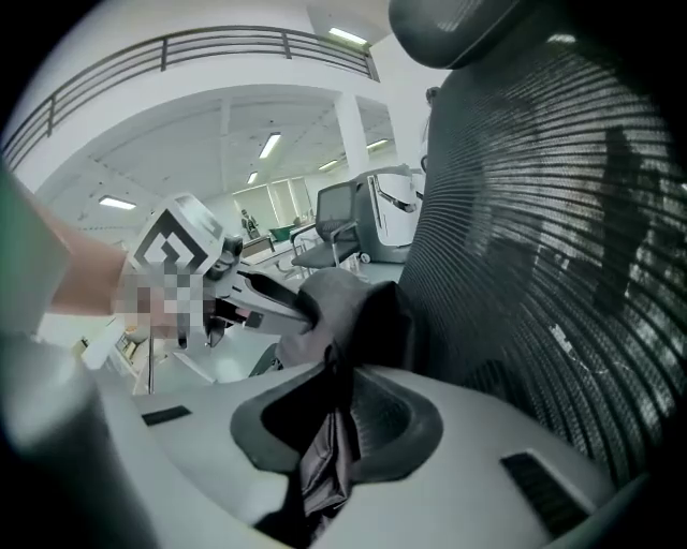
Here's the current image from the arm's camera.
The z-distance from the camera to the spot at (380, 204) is one hundred fifty-four centimetres.
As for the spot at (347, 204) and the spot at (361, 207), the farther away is the spot at (361, 207).
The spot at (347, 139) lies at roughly one hundred eighty centimetres from the camera.
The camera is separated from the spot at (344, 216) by one hundred forty centimetres.
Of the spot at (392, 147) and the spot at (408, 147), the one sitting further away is the spot at (392, 147).
